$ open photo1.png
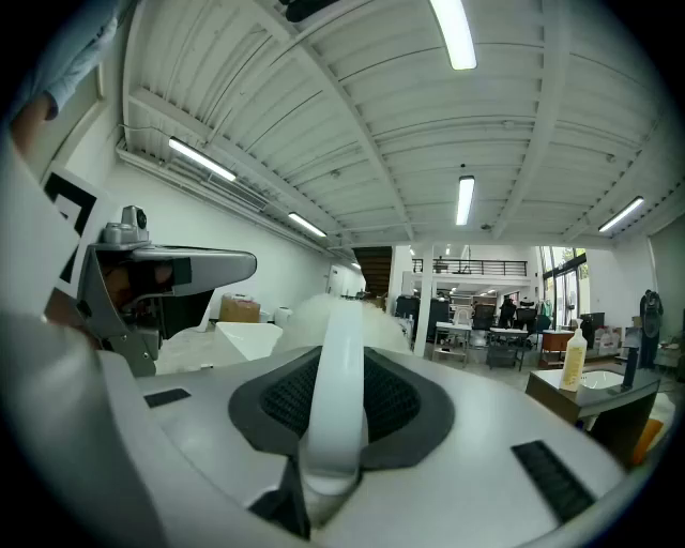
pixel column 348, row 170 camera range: 227 centimetres
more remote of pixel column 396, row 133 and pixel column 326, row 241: pixel column 326, row 241
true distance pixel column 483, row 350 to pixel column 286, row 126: 531 centimetres
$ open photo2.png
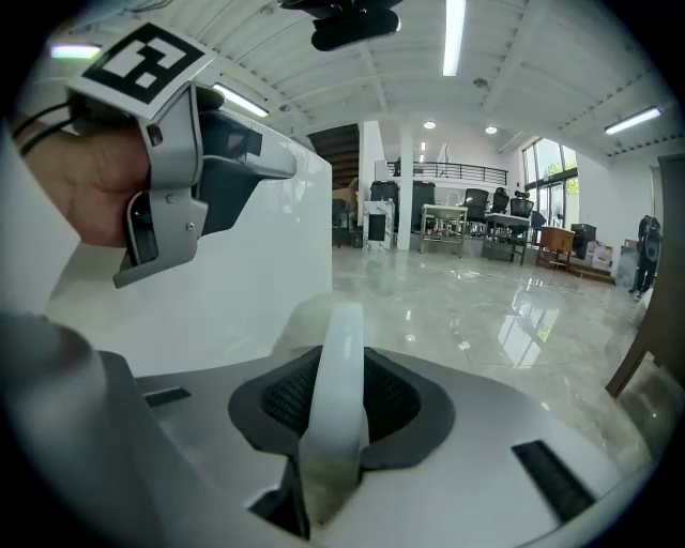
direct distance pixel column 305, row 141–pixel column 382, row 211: 322 centimetres
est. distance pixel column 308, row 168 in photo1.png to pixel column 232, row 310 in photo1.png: 302 centimetres
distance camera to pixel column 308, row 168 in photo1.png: 231 centimetres
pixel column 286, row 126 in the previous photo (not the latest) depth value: 155 centimetres
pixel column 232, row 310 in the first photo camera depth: 286 centimetres
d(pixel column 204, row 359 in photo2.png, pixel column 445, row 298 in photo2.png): 114 centimetres
